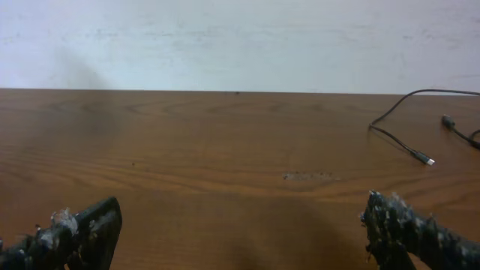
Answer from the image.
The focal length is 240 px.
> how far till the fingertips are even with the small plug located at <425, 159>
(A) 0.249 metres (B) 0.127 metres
A
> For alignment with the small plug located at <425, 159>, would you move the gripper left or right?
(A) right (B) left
A
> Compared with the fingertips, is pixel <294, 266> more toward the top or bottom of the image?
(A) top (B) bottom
B
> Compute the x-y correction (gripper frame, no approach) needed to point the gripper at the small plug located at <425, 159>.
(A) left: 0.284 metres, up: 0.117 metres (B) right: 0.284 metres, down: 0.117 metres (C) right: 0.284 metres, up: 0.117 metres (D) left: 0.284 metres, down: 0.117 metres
B
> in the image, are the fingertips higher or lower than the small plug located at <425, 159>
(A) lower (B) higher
A
